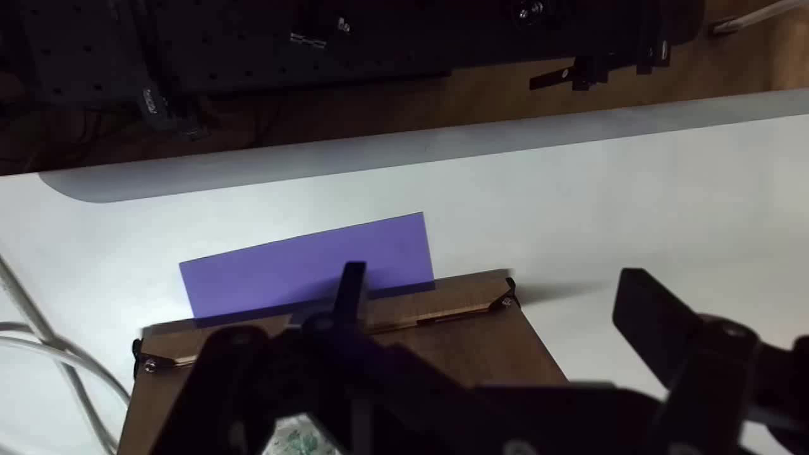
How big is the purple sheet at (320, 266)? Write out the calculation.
Actual size ≈ 25.4 cm
Opposite edges: (187, 292), (428, 246)
Size in pixels = √((428 - 187)² + (292 - 246)²) = 245 px
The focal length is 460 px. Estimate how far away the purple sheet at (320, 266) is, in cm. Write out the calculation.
Depth = focal length × actual size / size in pixels = 460 × 25.4 / 245 = 47.7 cm
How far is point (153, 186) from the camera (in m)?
0.437
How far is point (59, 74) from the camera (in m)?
0.374
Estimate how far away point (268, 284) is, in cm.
48.5
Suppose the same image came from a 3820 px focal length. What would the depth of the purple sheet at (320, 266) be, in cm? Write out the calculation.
Depth = focal length × actual size / size in pixels = 3820 × 25.4 / 245 = 396.0 cm
